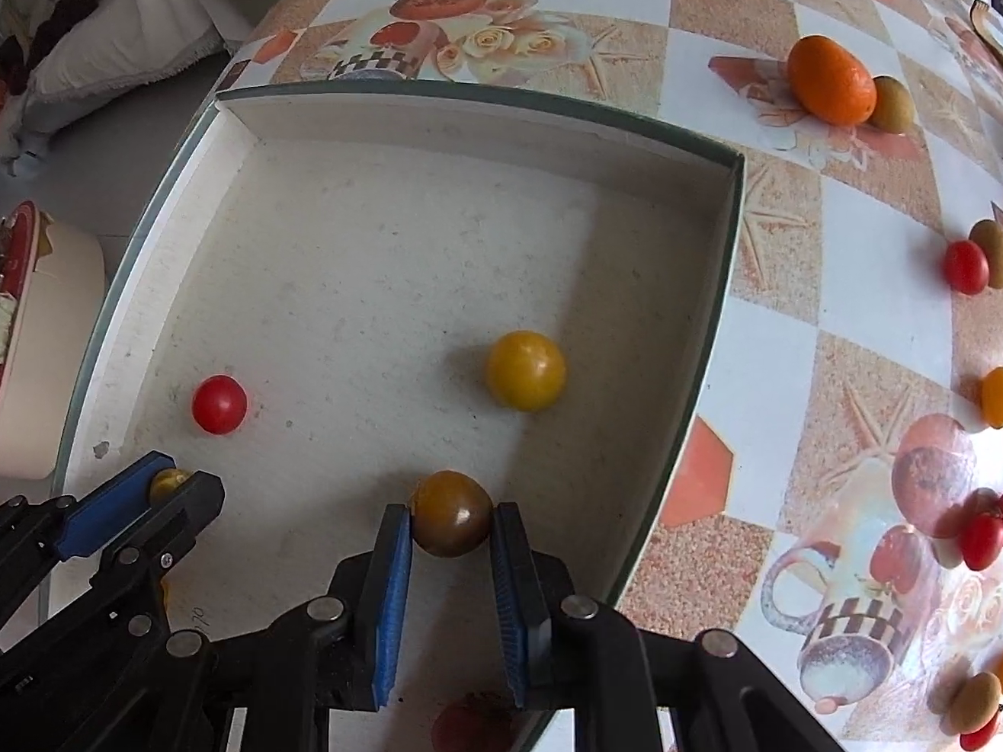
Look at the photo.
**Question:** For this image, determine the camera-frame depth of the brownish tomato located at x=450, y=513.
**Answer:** 11.3 cm.

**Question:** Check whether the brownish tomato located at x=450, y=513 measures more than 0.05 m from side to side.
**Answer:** no

